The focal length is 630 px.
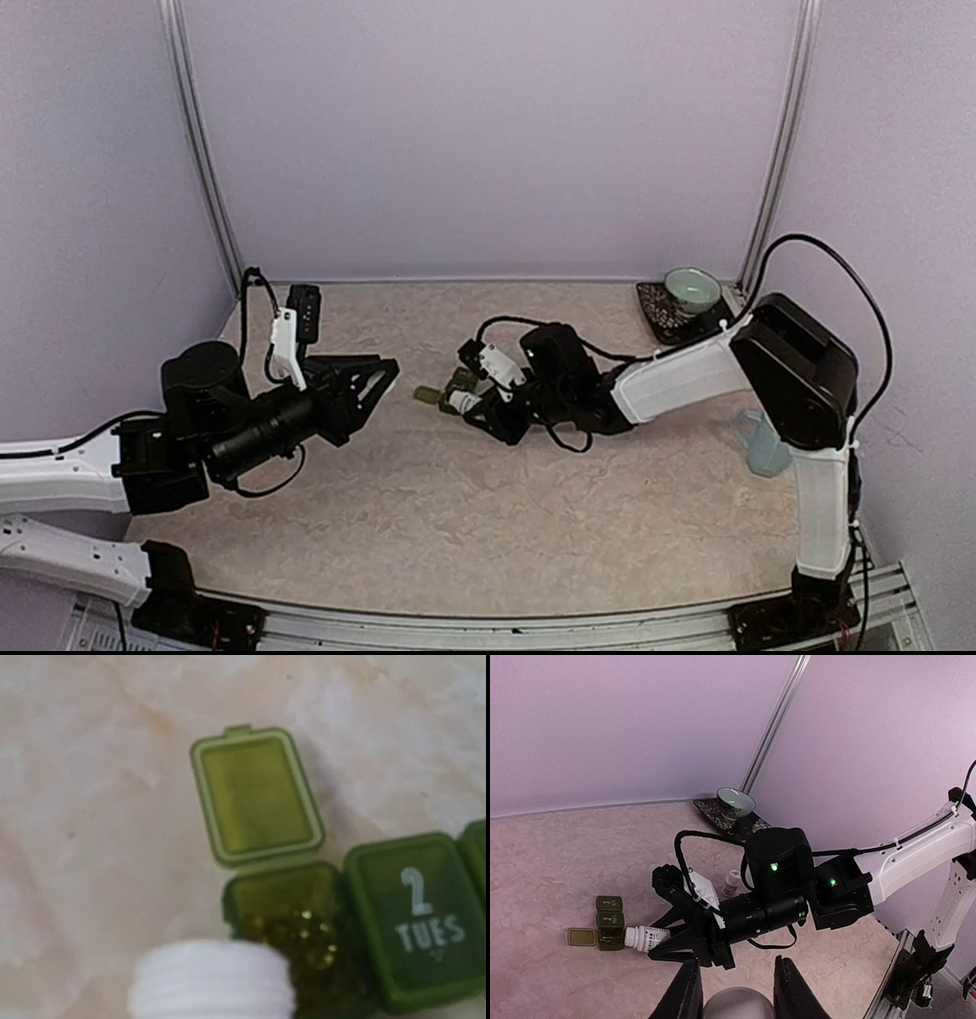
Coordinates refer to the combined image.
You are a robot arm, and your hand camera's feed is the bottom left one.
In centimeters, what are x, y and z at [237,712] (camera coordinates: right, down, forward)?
(-0.2, -4.1, 20.4)

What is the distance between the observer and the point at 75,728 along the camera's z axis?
0.201 meters

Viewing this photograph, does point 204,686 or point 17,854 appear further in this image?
point 204,686

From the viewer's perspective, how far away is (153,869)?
0.173 meters

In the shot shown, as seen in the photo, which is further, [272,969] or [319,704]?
[319,704]

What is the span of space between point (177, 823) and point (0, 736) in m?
0.072

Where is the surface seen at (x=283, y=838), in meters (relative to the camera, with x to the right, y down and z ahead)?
(0.010, 0.000, 0.156)

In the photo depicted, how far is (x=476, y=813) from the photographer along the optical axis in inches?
7.16

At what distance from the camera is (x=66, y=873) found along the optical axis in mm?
172

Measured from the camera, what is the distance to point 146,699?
0.207 metres

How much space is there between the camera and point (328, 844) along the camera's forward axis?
0.177 metres

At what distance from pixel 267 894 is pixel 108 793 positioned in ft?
0.215

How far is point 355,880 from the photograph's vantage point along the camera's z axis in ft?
0.472

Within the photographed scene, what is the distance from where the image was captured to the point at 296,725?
200 millimetres

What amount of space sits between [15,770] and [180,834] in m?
0.060

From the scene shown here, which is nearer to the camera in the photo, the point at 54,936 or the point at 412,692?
the point at 54,936

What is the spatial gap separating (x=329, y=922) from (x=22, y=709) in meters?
0.131
